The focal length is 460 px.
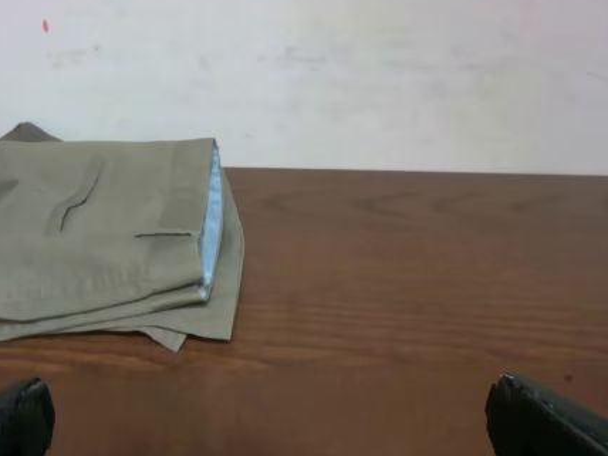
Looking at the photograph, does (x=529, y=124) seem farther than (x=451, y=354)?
Yes

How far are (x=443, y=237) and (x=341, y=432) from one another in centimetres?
27.6

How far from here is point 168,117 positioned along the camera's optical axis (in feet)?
1.80

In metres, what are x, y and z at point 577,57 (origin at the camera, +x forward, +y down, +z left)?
(0.590, -0.209, -0.335)

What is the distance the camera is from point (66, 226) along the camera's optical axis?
362 millimetres

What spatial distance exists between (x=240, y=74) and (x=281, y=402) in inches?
15.07

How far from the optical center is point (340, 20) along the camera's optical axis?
20.63 inches

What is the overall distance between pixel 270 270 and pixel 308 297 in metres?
0.05

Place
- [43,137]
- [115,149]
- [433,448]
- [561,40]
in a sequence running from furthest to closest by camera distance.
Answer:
[561,40] → [43,137] → [115,149] → [433,448]

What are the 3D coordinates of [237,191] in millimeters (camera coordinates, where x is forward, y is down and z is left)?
(543, -43, 79)

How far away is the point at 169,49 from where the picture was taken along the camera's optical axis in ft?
1.67

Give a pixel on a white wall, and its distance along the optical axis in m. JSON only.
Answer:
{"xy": [384, 66], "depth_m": 0.558}

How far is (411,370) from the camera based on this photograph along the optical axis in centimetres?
33.2

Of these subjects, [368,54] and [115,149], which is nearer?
[115,149]

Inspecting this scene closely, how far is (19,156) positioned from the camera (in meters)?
0.41

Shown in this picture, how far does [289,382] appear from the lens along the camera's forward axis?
1.016 ft

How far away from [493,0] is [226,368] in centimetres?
49.9

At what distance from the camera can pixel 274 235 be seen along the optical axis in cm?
47.0
